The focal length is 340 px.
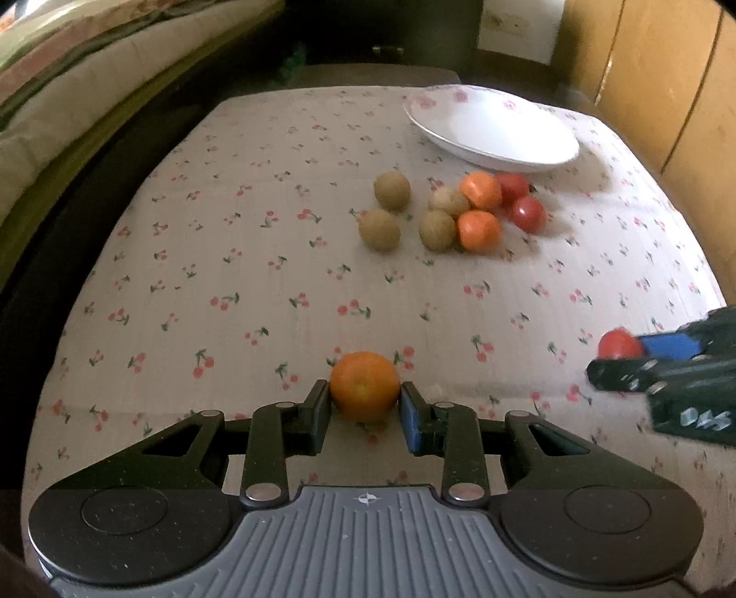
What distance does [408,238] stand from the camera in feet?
0.789

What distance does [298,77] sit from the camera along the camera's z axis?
46.7 cm

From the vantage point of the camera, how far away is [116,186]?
0.803 ft

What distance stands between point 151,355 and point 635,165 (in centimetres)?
56.3

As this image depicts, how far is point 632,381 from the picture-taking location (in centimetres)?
13.3

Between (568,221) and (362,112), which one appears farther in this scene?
(362,112)

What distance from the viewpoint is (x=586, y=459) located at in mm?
63

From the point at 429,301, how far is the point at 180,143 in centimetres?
33.4

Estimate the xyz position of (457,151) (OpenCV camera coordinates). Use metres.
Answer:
(0.078, -0.139, 0.270)

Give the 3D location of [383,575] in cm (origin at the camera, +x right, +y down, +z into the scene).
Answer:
(0.2, 4.0, 4.1)

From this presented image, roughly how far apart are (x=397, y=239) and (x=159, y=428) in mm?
190

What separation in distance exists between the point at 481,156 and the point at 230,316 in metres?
0.230

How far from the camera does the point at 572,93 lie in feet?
3.231

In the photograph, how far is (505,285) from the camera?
0.220 m

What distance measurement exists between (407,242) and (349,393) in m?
0.133

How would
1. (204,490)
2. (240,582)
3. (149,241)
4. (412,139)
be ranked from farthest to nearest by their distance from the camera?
(412,139) → (149,241) → (204,490) → (240,582)

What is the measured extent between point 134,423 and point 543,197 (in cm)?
36.0

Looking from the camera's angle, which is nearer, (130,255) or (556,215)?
(130,255)

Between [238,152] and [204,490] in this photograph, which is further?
[238,152]

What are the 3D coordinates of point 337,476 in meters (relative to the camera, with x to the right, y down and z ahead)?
(-0.014, 0.080, 0.153)

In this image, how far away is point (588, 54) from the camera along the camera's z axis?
793 mm

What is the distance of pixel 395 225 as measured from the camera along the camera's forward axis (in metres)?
0.227

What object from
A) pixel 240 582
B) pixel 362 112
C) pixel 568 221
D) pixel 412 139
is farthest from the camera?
pixel 362 112
